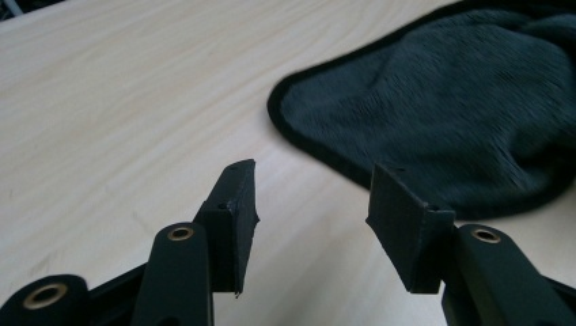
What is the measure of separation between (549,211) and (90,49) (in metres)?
0.35

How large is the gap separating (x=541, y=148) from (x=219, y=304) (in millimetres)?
196

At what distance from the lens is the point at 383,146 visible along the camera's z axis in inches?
7.26

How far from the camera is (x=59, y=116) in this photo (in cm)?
20.1

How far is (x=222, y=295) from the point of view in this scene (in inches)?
5.28

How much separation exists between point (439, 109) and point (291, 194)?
108 mm

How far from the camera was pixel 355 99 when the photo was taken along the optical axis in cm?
20.3

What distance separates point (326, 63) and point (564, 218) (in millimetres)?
178

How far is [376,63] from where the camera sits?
9.10 inches

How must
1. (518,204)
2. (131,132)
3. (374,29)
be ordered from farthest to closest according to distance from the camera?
(374,29) > (131,132) > (518,204)

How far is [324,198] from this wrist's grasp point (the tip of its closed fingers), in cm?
5.5

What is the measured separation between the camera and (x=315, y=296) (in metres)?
0.13

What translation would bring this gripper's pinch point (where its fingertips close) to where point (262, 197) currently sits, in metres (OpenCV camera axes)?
(-0.024, 0.013, 0.053)

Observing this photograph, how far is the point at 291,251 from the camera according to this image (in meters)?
0.15

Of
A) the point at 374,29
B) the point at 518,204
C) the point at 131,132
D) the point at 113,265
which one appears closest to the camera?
the point at 113,265

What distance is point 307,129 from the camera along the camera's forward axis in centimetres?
19.1

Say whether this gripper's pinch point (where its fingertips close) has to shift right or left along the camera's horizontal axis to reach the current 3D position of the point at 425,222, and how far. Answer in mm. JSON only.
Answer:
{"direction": "right", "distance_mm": 20}

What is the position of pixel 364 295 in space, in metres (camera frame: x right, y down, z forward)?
(0.036, 0.061, 0.135)

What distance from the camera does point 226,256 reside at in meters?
0.08

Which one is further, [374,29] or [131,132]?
[374,29]

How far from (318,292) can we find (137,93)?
7.32 inches

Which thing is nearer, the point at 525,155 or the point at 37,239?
the point at 37,239

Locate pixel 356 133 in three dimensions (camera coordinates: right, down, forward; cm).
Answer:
(4.5, -1.9, 19.1)

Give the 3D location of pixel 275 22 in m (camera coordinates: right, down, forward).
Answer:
(-0.011, -0.134, 0.281)

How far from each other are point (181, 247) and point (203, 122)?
14.3 cm

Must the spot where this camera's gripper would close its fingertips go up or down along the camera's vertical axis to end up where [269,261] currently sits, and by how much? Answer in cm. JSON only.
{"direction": "down", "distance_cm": 4.2}

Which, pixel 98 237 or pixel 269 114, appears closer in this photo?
pixel 98 237
